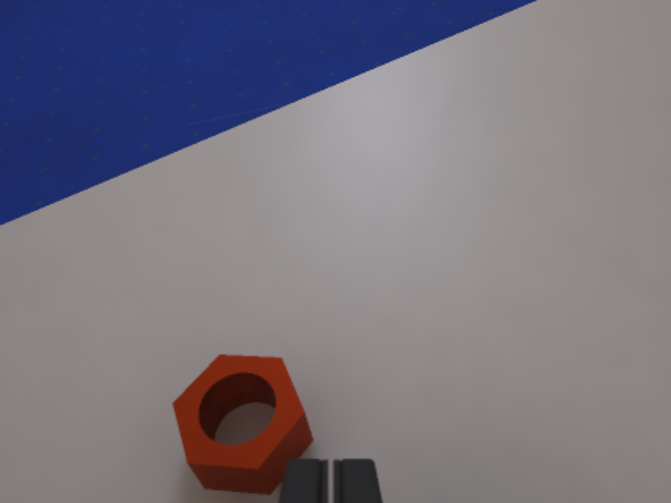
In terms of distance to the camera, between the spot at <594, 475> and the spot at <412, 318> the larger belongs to the spot at <412, 318>.
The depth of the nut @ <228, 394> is 14 cm.
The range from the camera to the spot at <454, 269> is 17 cm.
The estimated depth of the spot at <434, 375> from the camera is 15 cm.
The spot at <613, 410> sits 14 cm from the camera.
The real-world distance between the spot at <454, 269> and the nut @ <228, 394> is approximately 7 cm.
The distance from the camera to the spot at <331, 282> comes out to 17 cm.
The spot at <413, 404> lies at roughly 14 cm from the camera.
